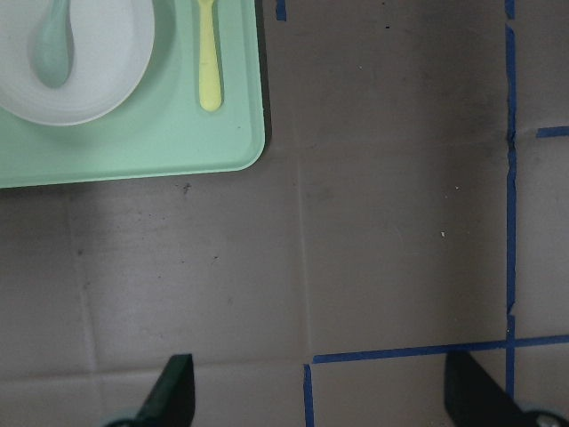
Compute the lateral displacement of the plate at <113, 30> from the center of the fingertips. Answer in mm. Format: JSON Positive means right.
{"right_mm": -189}

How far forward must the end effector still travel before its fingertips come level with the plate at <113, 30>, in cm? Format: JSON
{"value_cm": 27.6}

